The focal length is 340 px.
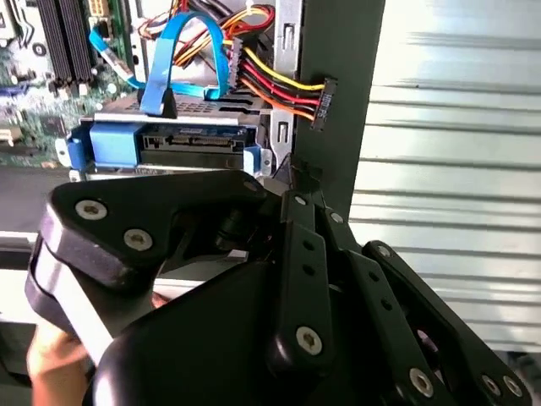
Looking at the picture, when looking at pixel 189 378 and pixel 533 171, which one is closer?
pixel 189 378

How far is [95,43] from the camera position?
10.30 inches

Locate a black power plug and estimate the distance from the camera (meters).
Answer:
(325, 101), 0.155 meters

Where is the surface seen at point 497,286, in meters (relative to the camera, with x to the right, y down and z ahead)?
(0.310, 0.115, 0.450)

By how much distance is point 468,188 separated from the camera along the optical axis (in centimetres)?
38.3

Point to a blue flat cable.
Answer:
(165, 59)

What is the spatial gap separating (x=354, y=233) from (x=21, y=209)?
1.151 ft

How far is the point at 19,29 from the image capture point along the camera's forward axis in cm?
30.4

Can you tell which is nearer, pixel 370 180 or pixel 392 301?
pixel 392 301

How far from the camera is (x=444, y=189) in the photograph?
38.5 cm

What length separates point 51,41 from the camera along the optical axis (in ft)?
0.986

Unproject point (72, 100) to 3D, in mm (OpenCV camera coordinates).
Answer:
(-197, -101, 331)

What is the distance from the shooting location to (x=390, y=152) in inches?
14.41

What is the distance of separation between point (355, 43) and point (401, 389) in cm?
14.5

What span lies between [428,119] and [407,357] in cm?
32.9

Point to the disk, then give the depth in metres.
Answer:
(173, 144), 0.206 metres

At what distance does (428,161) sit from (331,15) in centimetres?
26.7

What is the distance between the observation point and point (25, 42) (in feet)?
1.007

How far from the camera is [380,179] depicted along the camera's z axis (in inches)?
15.03

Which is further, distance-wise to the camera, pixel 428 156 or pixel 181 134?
pixel 428 156
